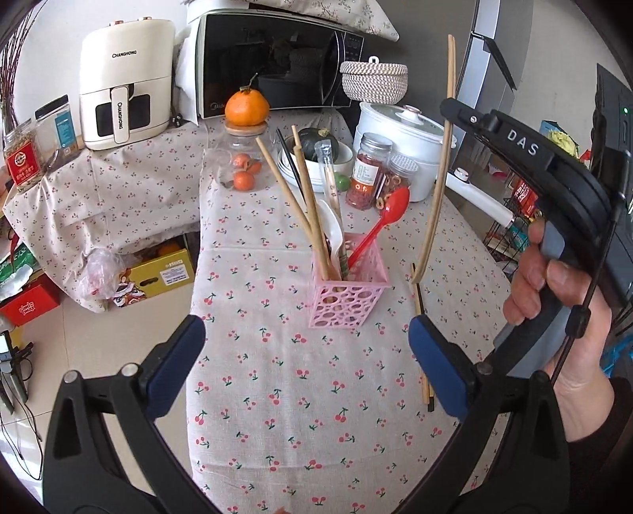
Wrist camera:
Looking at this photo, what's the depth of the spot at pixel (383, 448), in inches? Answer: 7.3 in
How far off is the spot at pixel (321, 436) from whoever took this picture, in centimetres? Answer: 19.5 cm
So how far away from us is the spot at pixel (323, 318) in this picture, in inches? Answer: 10.7 in
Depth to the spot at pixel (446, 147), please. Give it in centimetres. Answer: 15.7 cm
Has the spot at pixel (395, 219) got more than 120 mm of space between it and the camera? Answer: Yes
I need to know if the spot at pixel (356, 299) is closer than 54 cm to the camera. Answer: Yes
